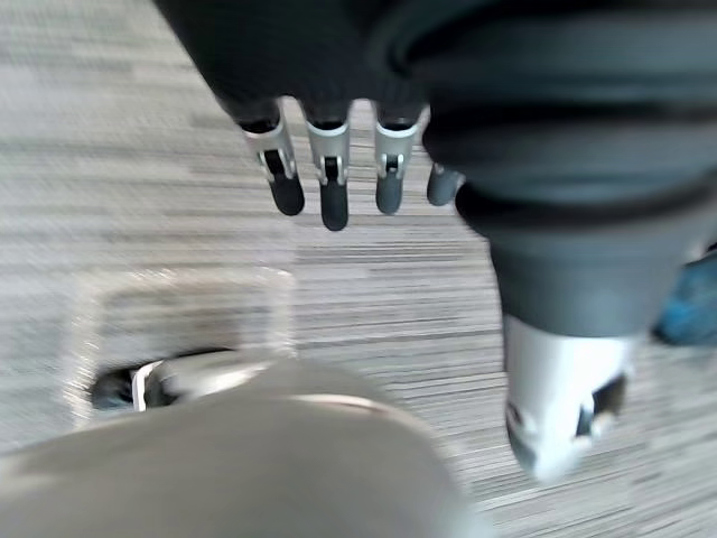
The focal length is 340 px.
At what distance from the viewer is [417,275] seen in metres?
0.66

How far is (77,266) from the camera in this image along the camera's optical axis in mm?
509

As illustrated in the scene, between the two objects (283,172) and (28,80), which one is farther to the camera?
(28,80)

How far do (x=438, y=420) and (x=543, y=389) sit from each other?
0.56 m

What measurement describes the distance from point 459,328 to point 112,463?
1.967 feet

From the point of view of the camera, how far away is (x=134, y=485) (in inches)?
4.94

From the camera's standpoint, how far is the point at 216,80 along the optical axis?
69mm

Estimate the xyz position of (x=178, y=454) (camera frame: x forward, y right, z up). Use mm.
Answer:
(141, -79, -74)

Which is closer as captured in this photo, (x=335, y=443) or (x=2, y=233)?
(x=335, y=443)

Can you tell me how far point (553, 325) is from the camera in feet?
0.24

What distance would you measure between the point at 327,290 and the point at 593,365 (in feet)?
1.76

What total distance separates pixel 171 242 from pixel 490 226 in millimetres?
597

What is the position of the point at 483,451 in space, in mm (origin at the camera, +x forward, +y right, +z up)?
(617, 211, -316)

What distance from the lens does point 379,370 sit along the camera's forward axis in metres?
0.60

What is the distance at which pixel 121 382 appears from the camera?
48.8 cm

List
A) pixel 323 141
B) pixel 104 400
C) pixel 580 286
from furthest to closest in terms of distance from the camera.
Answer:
pixel 104 400 > pixel 323 141 > pixel 580 286

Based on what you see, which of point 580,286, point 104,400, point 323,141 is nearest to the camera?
point 580,286

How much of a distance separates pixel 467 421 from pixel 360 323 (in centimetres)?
27.0

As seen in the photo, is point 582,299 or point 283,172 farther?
point 283,172

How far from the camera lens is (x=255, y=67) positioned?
65 millimetres

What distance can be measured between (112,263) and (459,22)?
0.63m

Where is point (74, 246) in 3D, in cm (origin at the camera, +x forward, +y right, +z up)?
(51.4, -44.6, 4.9)

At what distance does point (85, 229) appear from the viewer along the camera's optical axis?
1.711 feet
